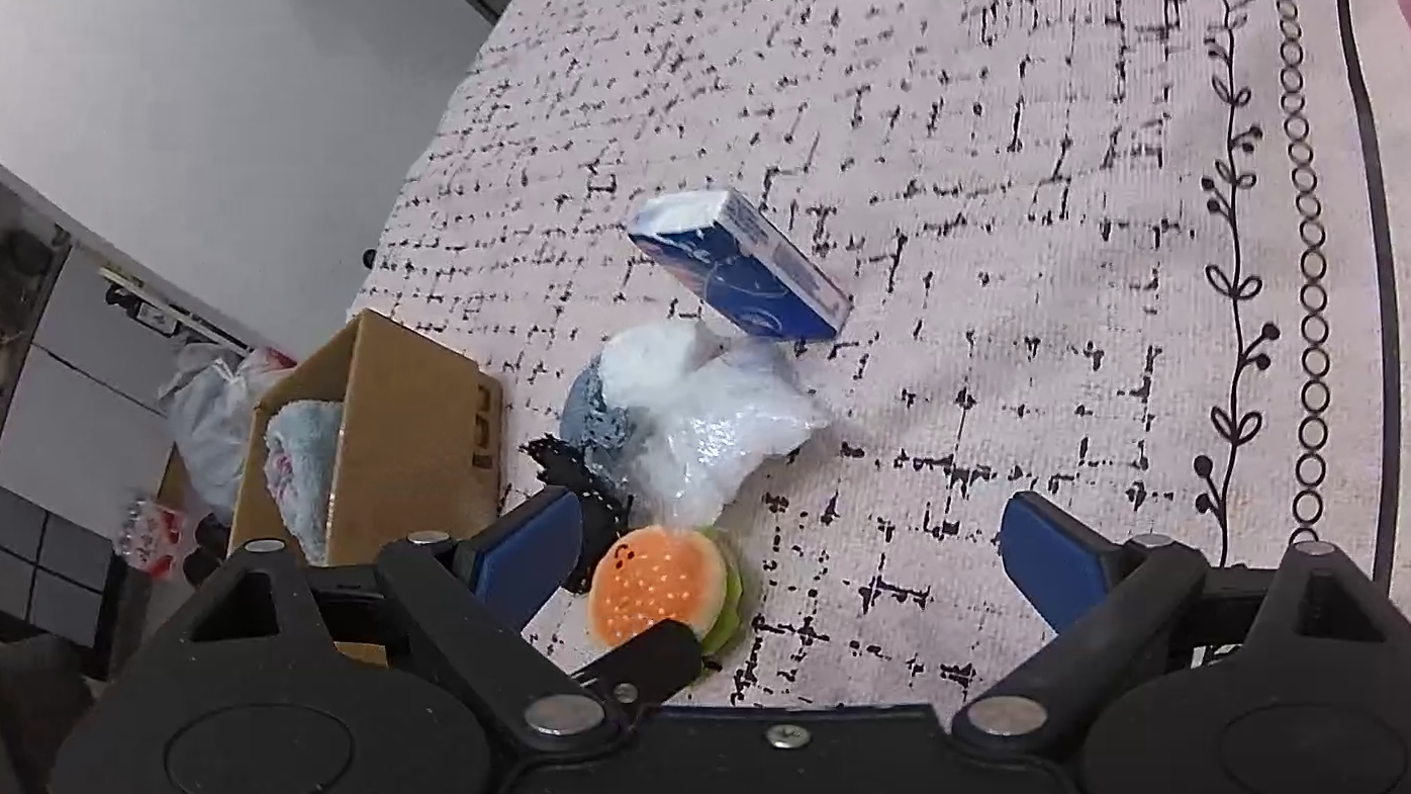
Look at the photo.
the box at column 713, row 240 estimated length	83 mm.
